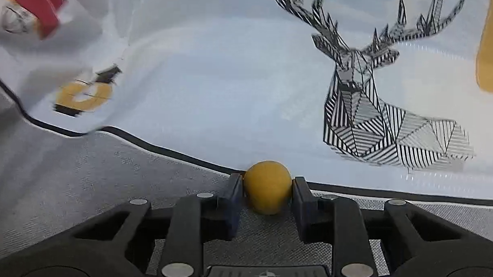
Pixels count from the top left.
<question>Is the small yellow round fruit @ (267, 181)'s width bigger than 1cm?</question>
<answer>yes</answer>
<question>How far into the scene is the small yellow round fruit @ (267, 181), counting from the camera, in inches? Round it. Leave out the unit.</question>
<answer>6</answer>
